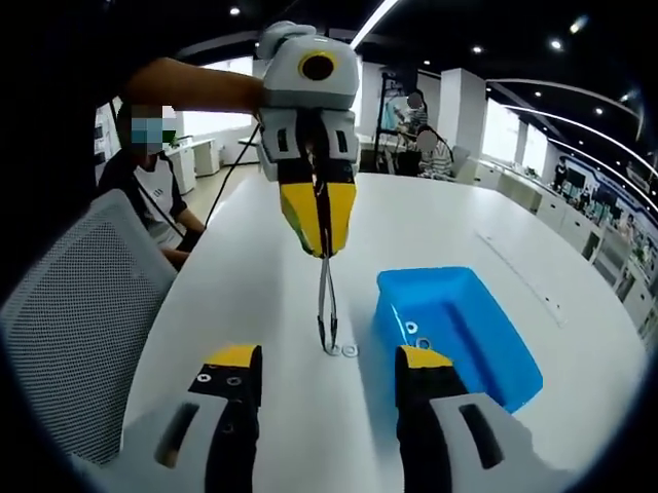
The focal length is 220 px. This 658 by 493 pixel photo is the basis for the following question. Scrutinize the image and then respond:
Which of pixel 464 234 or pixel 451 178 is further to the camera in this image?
pixel 451 178

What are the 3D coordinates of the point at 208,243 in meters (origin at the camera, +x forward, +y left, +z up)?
(0.327, 0.207, 0.012)

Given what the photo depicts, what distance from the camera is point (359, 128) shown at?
3.808 metres

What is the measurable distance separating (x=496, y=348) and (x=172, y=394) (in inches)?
12.18

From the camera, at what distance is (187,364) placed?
15.3cm

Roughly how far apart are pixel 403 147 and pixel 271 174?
2.327 metres

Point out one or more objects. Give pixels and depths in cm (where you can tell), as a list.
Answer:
- mesh chair (82,307)
- seated person (155,175): 56.0 cm
- tweezers (328,298)
- small washer (351,350): 18.9 cm

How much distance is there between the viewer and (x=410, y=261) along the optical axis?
0.317 metres

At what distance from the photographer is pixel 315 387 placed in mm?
156

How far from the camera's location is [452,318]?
21.7 cm

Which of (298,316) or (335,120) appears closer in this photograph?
(335,120)

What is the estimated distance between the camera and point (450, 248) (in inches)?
14.01

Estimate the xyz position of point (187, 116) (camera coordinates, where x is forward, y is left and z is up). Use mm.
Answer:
(3179, 3003, 2837)

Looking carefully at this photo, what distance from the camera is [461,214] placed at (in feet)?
1.666

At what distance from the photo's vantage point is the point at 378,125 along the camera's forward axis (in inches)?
65.96

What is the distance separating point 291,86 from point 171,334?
26.3 cm

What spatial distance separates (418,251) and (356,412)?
0.272 metres

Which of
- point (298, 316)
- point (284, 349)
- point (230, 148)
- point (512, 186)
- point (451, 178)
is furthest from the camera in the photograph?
point (230, 148)
